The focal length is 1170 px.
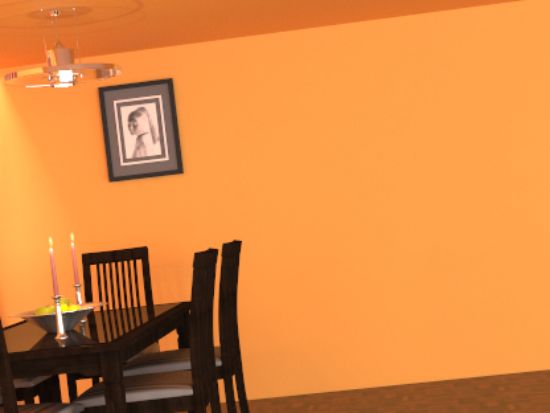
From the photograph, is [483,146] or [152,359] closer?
[152,359]

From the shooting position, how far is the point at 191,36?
534 cm

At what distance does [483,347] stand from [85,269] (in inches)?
74.3

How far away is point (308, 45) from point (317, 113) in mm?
320

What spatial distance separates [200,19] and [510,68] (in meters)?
1.51

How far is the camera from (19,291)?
5.69m

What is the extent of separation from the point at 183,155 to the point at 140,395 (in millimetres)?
2207

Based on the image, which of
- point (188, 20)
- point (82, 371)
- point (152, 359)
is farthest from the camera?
point (188, 20)

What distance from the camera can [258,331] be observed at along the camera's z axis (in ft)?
18.3

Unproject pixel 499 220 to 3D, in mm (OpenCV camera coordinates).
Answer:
(1044, 65, 5447)

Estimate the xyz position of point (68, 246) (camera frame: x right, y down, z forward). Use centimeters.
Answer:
(-100, 19, 566)

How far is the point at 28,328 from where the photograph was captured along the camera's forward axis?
4.20 metres

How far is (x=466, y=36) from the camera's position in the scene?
5.45 meters

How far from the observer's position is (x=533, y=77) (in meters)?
5.42

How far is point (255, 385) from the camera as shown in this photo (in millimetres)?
5580

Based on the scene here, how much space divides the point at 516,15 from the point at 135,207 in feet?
6.58

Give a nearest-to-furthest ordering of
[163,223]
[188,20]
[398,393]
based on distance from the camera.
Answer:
[188,20] → [398,393] → [163,223]

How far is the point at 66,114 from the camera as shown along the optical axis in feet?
18.5

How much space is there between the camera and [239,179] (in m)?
5.57

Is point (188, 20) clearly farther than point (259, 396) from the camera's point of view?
No

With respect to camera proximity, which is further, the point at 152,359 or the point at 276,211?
the point at 276,211

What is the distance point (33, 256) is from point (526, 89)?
2475 mm

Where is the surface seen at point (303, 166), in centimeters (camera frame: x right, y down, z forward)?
(13, -19, 554)
